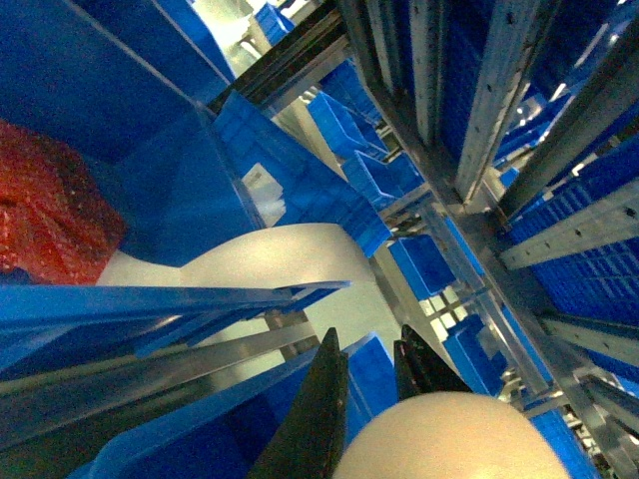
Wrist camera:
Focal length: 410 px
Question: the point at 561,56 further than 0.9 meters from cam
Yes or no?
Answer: no

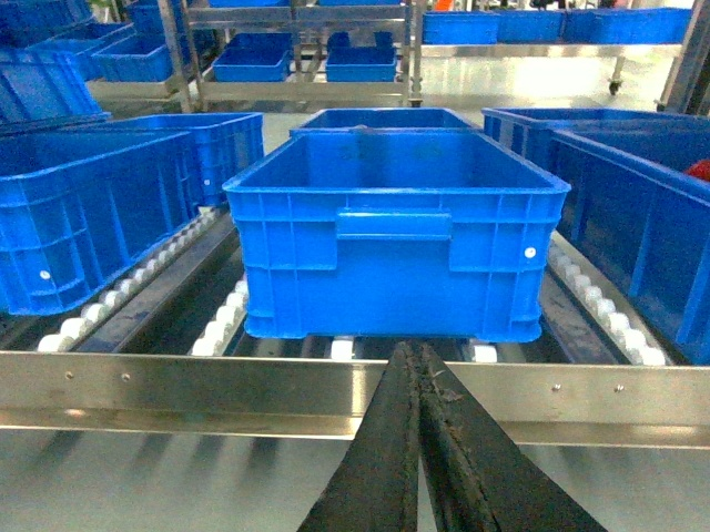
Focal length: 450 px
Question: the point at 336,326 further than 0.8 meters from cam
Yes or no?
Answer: no

